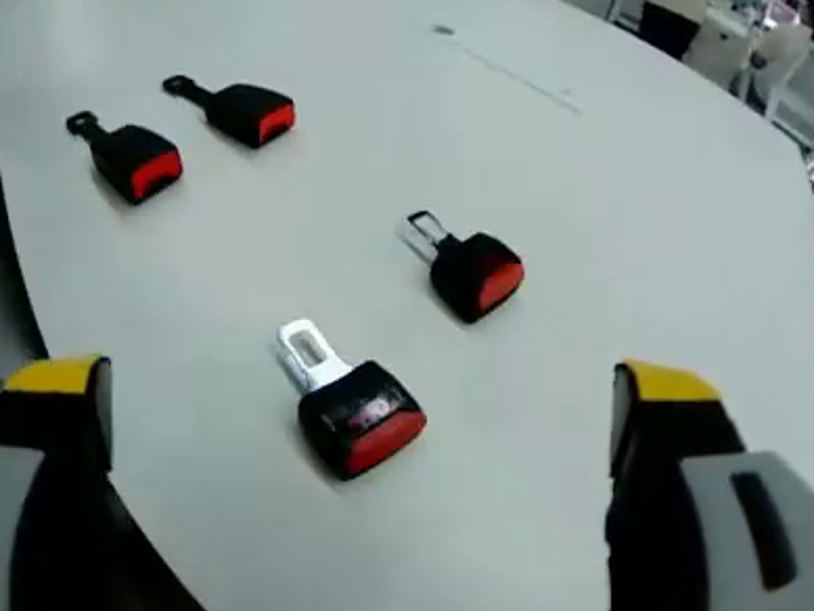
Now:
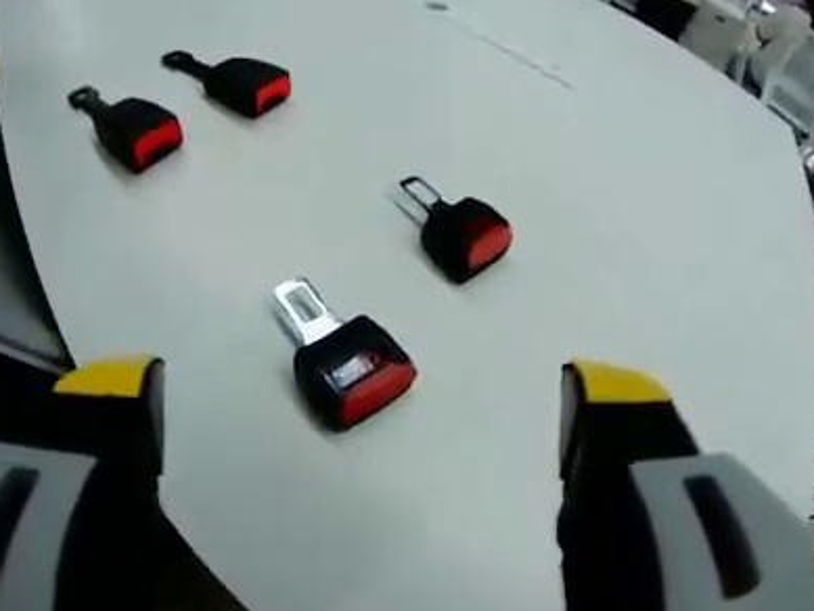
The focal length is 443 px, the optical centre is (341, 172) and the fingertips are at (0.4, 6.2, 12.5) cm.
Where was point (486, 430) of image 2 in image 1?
[499, 474]
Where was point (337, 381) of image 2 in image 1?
[344, 430]
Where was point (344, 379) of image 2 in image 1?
[351, 427]
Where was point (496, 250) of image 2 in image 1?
[507, 288]
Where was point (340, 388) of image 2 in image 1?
[347, 436]
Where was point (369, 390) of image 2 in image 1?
[376, 438]
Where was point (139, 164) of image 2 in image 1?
[137, 195]
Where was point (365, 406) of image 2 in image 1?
[372, 455]
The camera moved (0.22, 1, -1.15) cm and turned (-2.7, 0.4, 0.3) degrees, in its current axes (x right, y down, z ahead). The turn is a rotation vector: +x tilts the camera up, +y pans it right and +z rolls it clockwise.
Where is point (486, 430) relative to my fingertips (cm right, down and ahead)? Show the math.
In image 1: (499, 474)
Lens distortion: too large to triangulate
Depth by eye: about 20.4 cm
Right of the camera: about 8.0 cm
Down from the camera: about 14.1 cm
From the fingertips = (right, down, depth) - fingertips = (8.0, 14.1, 20.4) - (0.4, 6.2, 12.5) = (7.6, 7.9, 7.9) cm
Would closing now pinch that exact spot? no
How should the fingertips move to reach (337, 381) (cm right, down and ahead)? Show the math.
In image 1: (344, 430)
Lens distortion: too large to triangulate
Depth by eye: about 19.4 cm
Right of the camera: about -0.2 cm
Down from the camera: about 9.9 cm
From the fingertips = (right, down, depth) - fingertips = (-0.2, 9.9, 19.4) - (0.4, 6.2, 12.5) = (-0.6, 3.7, 6.9) cm
Would closing now pinch that exact spot? no
